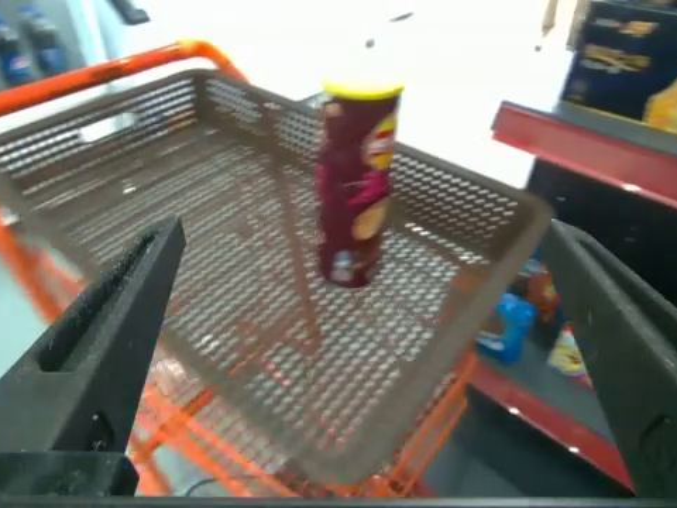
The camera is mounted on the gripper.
Operator: How far back from the lens is point (26, 192)? Tell me briefly.
Robot: Close to 21.1 in.
Operator: Compute the depth of point (263, 418) in camera coordinates. Answer in a sentence.
Robot: Its depth is about 13.0 in.
Operator: Could you estimate how far point (597, 361) is from the camera? Tell me briefly.
Robot: Close to 4.0 in.
